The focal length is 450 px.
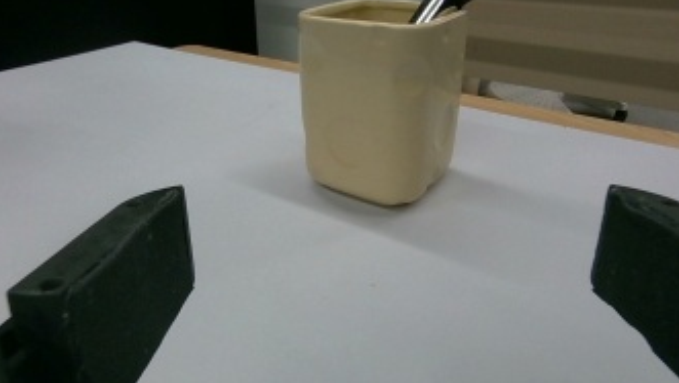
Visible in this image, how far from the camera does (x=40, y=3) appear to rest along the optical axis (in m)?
1.282

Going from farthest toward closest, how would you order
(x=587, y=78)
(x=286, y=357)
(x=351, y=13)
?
(x=587, y=78) → (x=351, y=13) → (x=286, y=357)

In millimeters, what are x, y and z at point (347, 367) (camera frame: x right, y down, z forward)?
(3, 69, 178)

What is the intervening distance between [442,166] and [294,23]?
163.6 cm

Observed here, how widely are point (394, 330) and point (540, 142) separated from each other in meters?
0.232

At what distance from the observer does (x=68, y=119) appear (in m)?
0.409

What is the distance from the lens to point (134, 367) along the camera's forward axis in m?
0.067

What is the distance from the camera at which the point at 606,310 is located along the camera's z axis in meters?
0.198

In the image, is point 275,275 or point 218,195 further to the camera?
point 218,195

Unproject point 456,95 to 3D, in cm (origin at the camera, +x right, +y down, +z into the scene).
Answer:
(7.2, -5.9, 27.0)

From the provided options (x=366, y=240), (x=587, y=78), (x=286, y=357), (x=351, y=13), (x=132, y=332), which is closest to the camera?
(x=132, y=332)

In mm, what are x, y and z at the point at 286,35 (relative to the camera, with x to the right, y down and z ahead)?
(-218, -641, 1817)

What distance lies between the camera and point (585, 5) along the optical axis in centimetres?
118.4

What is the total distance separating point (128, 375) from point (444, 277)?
0.176m

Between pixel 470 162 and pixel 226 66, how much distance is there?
35.8cm

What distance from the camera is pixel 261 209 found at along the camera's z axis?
0.276 meters

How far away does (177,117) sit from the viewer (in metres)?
0.411

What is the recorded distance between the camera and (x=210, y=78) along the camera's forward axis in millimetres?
513

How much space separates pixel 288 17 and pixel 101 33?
678 millimetres

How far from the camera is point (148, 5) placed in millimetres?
1536

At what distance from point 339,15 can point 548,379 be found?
0.745ft

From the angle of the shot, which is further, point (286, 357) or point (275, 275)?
point (275, 275)

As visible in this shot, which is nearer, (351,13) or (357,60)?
(357,60)
